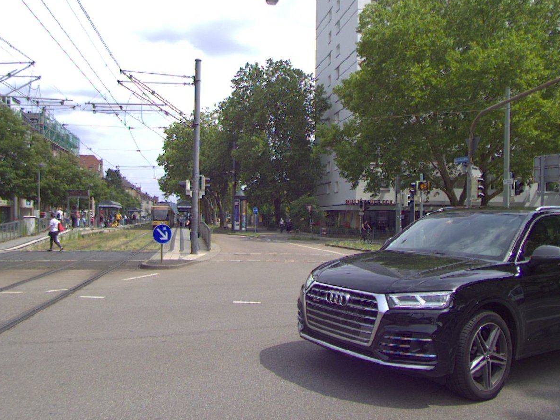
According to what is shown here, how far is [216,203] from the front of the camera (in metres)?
78.6

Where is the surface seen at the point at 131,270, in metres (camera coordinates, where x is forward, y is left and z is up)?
(11.82, 3.87, -1.50)

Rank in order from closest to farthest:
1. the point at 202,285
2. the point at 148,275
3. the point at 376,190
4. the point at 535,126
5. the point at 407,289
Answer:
1. the point at 407,289
2. the point at 202,285
3. the point at 148,275
4. the point at 535,126
5. the point at 376,190

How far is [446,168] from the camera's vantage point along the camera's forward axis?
49.4 m

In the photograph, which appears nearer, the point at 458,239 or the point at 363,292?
the point at 363,292

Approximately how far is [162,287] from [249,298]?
191cm

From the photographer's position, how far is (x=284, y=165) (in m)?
66.1

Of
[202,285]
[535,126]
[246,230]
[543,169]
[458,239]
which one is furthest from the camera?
[246,230]

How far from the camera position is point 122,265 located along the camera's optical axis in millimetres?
13152

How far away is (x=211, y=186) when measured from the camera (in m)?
77.3

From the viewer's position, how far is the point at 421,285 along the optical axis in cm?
416

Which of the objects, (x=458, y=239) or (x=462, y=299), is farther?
(x=458, y=239)

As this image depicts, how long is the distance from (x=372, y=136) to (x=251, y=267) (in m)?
26.6

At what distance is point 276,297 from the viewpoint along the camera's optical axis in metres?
8.35

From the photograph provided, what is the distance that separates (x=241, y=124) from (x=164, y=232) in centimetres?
4610

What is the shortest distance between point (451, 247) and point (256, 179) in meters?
55.5

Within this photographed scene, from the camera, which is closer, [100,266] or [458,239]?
[458,239]

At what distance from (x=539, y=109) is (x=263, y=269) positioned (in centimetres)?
2573

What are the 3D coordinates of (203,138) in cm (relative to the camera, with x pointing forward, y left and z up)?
(7059, 1166, 1042)

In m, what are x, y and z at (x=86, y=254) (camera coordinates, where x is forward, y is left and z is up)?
(16.45, 7.04, -1.54)

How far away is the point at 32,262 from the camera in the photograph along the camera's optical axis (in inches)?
523

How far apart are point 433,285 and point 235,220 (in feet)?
169

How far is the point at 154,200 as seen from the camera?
59.3 m
